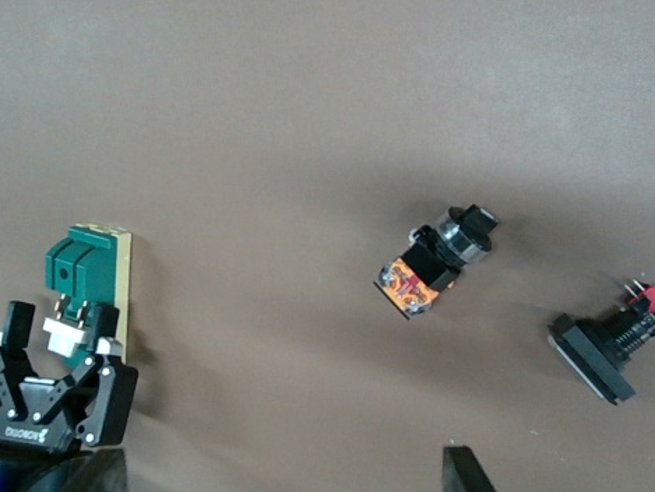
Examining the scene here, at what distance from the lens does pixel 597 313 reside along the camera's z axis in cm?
31.9

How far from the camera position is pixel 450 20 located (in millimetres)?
323

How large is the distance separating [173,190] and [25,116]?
0.513 ft

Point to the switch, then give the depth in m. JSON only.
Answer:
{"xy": [84, 269], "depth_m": 0.395}

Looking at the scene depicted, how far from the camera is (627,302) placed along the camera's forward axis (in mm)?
304

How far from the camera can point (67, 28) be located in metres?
0.422

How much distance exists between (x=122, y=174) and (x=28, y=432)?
205mm

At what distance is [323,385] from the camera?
0.393 metres

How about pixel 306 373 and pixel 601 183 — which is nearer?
pixel 601 183

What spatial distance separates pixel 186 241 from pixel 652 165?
1.024 feet

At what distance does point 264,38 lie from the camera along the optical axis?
0.365 meters

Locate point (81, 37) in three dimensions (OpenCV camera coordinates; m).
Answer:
(-0.189, -0.161, 0.418)

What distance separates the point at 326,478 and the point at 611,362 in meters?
0.223

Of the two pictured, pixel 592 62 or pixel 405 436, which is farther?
pixel 405 436

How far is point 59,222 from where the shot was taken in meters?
0.458

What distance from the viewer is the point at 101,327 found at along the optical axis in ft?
1.325

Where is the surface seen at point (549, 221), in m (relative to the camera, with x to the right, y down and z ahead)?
(0.131, -0.014, 0.320)

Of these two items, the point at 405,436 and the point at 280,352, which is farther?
the point at 280,352
